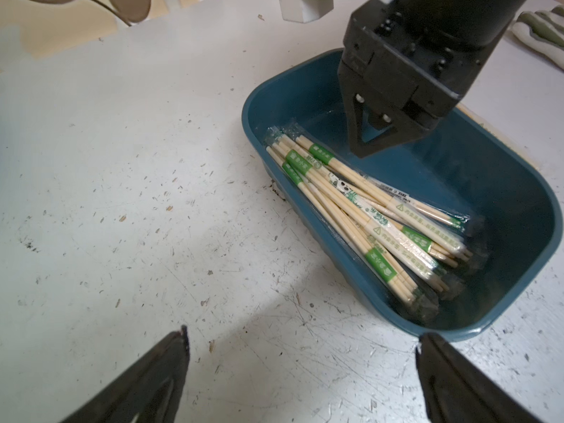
Suppose you drive the end effector forward by 25 cm. Would you still come up short of the dark teal storage box at (467, 174)? (yes/no)
No.
In the gripper's camera frame: up or down to point at the dark teal storage box at (467, 174)?
Up.
Identify whether the dark teal storage box at (467, 174) is left or right of the gripper in the image.
Right.
